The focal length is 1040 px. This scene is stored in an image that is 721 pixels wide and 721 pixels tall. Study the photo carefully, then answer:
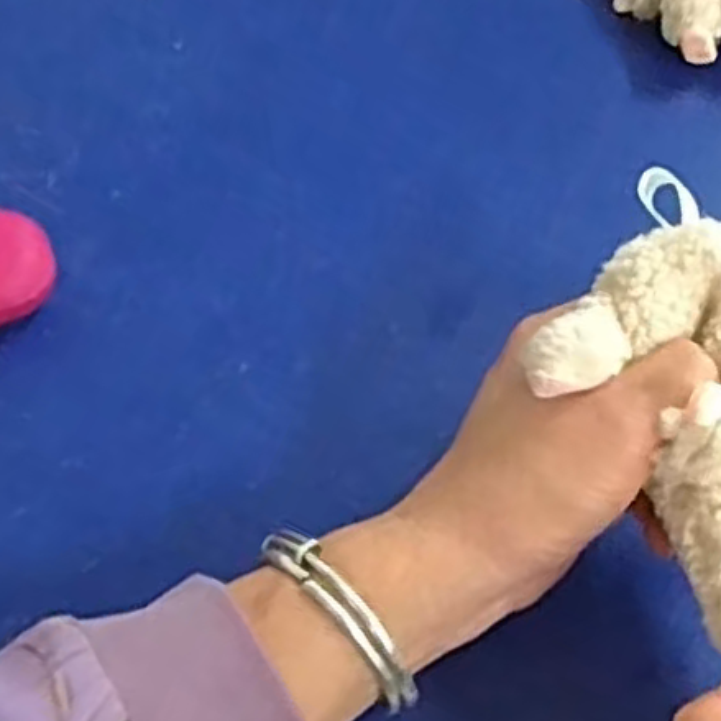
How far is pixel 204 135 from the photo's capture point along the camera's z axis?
50.5 centimetres

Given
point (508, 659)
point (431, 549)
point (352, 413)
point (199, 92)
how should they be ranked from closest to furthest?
1. point (431, 549)
2. point (508, 659)
3. point (352, 413)
4. point (199, 92)

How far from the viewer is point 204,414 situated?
42.3 cm

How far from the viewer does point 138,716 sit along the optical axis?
0.983 feet

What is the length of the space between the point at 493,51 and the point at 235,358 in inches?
8.96

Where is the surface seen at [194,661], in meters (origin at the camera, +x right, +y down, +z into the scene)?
(-0.047, 0.085, 0.306)

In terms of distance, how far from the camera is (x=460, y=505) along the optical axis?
32.1 centimetres

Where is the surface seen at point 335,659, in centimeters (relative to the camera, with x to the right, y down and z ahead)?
(-0.7, 8.7, 31.4)

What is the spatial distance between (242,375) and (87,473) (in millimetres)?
70

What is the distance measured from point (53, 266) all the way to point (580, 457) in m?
0.251

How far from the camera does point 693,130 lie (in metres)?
0.500

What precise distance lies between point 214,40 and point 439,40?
11.8 centimetres

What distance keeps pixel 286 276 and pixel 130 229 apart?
0.241 feet

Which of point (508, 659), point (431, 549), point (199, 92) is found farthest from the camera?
point (199, 92)

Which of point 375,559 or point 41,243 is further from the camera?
point 41,243

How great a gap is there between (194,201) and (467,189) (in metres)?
0.127

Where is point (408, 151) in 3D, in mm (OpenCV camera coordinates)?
(23, -102, 504)

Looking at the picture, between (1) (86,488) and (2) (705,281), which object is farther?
(1) (86,488)

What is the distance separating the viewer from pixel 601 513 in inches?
12.33

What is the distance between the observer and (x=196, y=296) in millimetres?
454

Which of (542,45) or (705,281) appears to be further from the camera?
(542,45)

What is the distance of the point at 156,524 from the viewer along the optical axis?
0.401m

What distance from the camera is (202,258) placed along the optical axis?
0.464m
